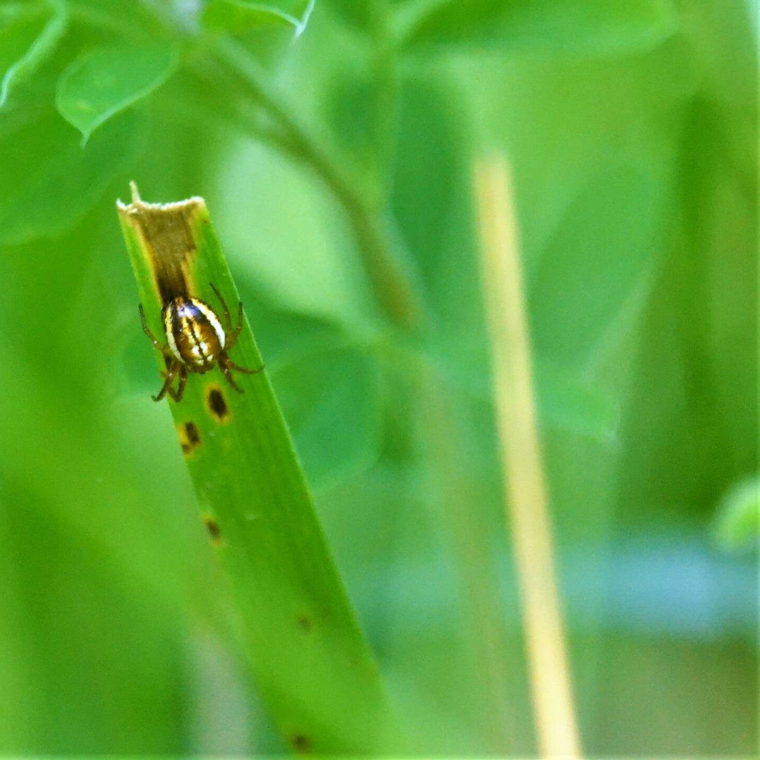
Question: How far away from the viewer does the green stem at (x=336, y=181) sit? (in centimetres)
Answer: about 8.4 centimetres

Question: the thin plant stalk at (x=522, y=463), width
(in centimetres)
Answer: about 0.2 centimetres

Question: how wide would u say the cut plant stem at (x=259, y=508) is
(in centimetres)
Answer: about 0.5 centimetres

